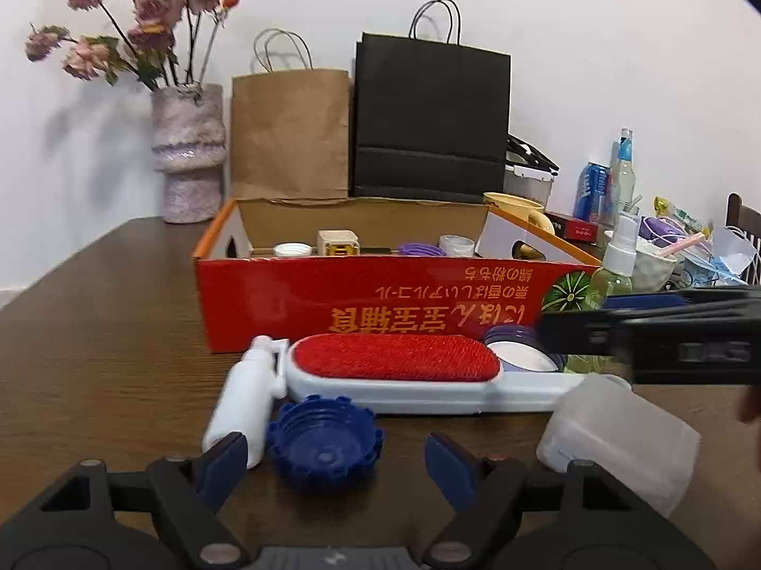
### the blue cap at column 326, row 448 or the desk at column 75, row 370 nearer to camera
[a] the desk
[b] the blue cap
[b]

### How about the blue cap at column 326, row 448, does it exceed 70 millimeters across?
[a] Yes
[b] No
[b]

